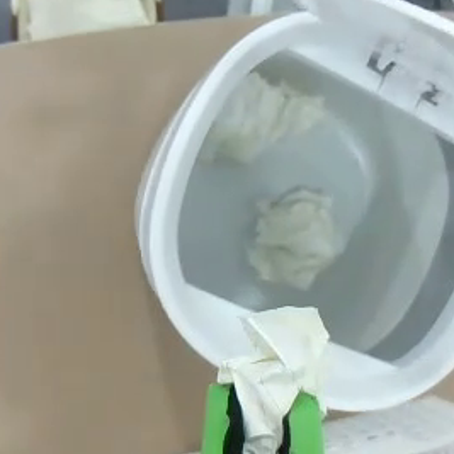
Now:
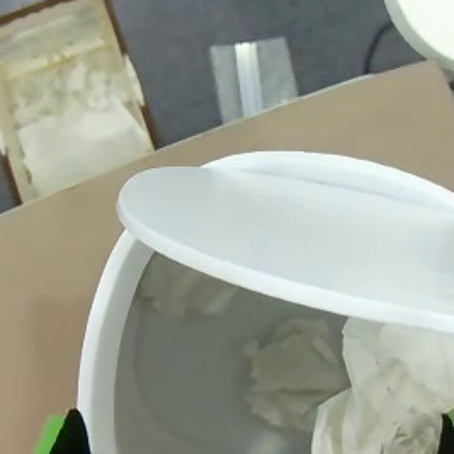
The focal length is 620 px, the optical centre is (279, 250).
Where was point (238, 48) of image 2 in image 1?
out of view
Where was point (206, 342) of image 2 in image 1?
[226, 189]
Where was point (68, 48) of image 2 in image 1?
out of view
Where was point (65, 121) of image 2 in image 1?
out of view
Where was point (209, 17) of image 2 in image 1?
out of view
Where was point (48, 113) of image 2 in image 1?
out of view
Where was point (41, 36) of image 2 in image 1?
out of view
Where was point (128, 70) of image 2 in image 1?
out of view
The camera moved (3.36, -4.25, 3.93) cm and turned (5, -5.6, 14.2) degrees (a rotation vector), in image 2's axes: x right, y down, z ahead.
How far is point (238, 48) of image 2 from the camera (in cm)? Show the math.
Match in image 1: out of view, so can't triangulate
Estimated depth ≈ 117.2 cm
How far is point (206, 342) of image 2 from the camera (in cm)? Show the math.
Match in image 1: (226, 189)
Lens distortion: small
With the camera's turn undone = (226, 189) rotated by (-5, 5.6, -14.2) degrees = (280, 250)
Disparity in y = 250 - 342 = -92 px
Pixels from centre = 250 - 250 = 0 px
Depth = (focal length × move down - pixels from centre × move ahead) / disparity = (620 × (-4.25) - 0 × 3.93) / (-92) = (-2635 - 0) / (-92) = -2635 / (-92) = 28.6 cm
